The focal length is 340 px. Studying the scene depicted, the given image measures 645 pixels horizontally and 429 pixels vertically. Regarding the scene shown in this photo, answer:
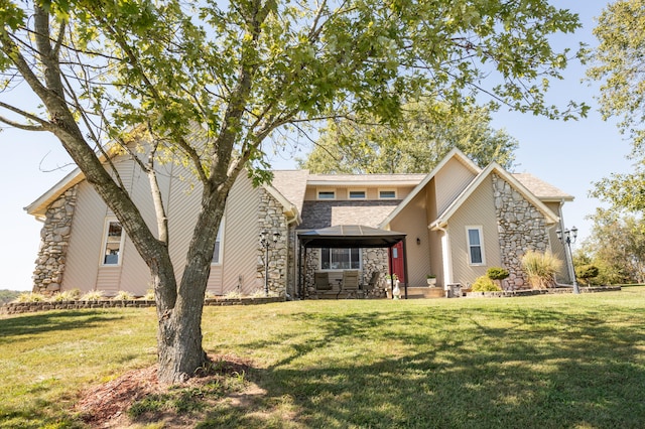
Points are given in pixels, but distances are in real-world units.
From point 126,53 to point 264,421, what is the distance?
4498 mm

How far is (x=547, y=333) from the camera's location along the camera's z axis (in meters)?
5.67

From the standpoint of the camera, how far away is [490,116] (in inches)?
215

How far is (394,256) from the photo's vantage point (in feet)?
53.6

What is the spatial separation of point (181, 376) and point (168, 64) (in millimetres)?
3600

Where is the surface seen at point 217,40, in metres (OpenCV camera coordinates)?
(-2.04, -3.36, 6.61)

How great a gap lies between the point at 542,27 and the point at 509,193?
11551 millimetres

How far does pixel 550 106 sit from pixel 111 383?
6793mm

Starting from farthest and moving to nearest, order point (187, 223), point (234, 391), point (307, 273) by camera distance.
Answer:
point (307, 273) → point (187, 223) → point (234, 391)

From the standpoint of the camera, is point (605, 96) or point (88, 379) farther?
point (605, 96)

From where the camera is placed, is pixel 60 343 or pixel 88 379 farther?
pixel 60 343

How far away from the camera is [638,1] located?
13711mm

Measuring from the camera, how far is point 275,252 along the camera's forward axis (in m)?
13.0

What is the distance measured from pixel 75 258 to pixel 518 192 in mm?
17788

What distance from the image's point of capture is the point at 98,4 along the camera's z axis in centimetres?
333

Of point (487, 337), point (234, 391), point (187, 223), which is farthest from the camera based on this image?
point (187, 223)

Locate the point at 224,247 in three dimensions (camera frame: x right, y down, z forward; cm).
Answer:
(-373, 124, 1294)

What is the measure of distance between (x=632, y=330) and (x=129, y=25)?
27.2 feet

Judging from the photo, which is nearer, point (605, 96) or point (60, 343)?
point (60, 343)

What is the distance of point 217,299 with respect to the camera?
34.3ft

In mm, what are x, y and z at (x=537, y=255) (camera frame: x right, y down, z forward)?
(8413, 1596, 13344)

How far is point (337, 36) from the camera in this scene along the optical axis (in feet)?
12.4

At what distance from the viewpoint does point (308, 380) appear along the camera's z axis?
13.4ft
